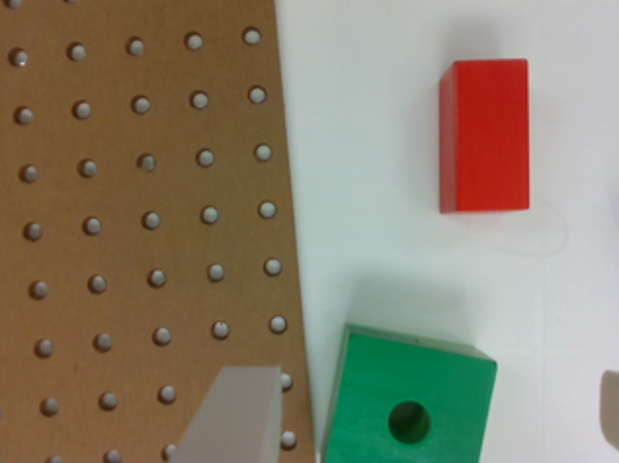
**Question:** What's the 3D distance the surface at (444, 348) to the surface at (541, 415)?
(A) 12.4 cm
(B) 3.2 cm
(C) 24.4 cm
(D) 6.3 cm
**Answer:** D

**Question:** Quick one: depth of the surface at (207, 18)?
(A) 37.6 cm
(B) 25.5 cm
(C) 17.2 cm
**Answer:** B

**Question:** depth from camera for the surface at (479, 137)
(A) 50.3 cm
(B) 23.0 cm
**Answer:** B

**Question:** Please report the distance between the lens and the surface at (541, 415).
(A) 48.2 cm
(B) 89.5 cm
(C) 14.0 cm
(D) 25.9 cm
**Answer:** D

**Question:** Could you estimate how far the surface at (444, 348) is from the camera?
(A) 16.0 cm
(B) 34.0 cm
(C) 23.3 cm
**Answer:** C

**Question:** Checking: how far is the surface at (184, 184) from my camera right now?
(A) 114.8 cm
(B) 54.0 cm
(C) 25.4 cm
**Answer:** C

**Question:** depth of the surface at (47, 331)
(A) 25.4 cm
(B) 14.1 cm
**Answer:** A

